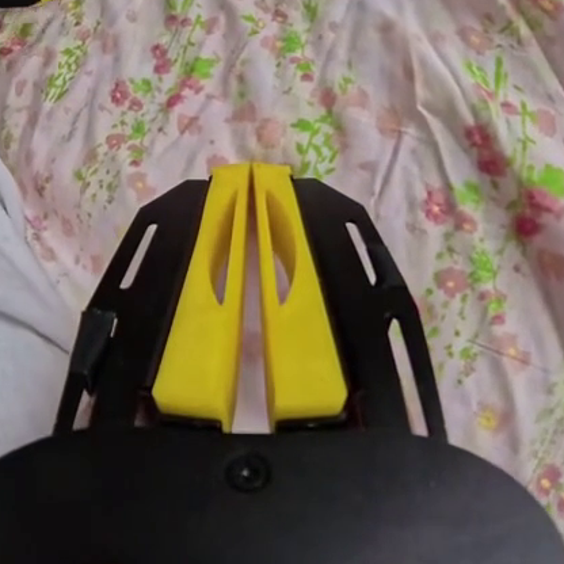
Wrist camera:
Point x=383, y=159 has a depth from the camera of 220 mm.
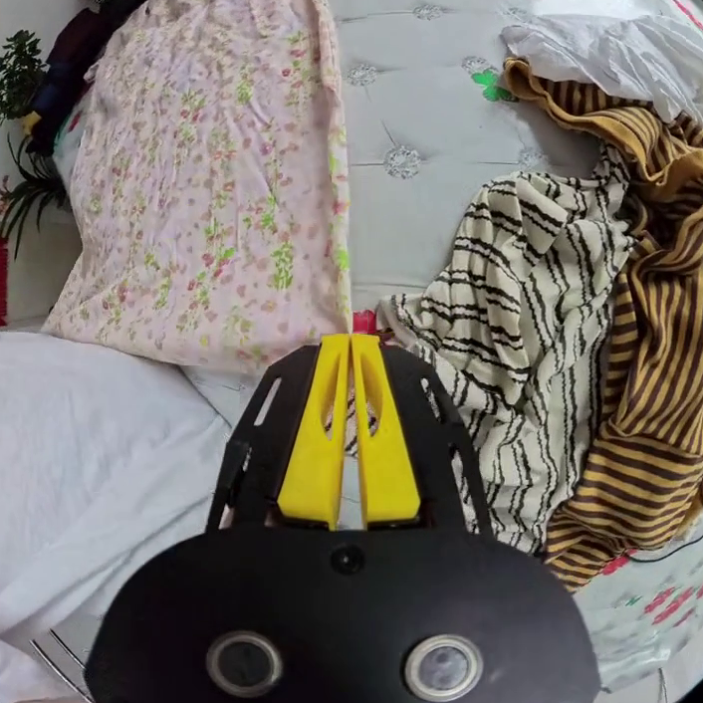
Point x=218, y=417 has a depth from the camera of 423 mm.
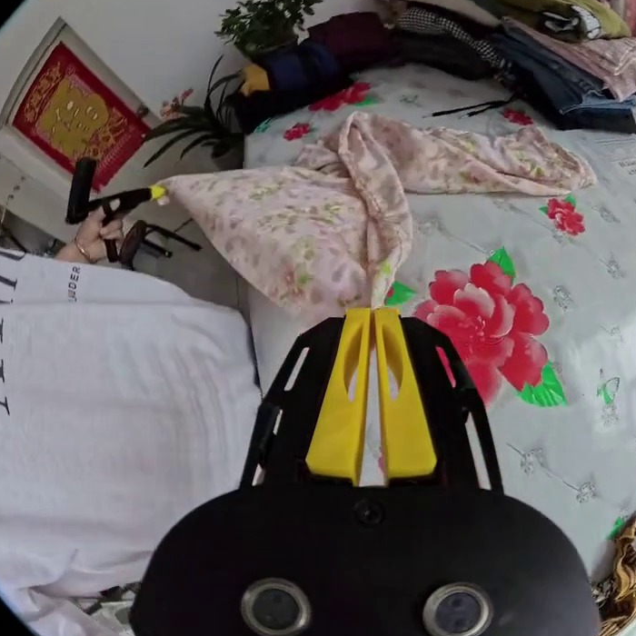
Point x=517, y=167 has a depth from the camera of 395 mm.
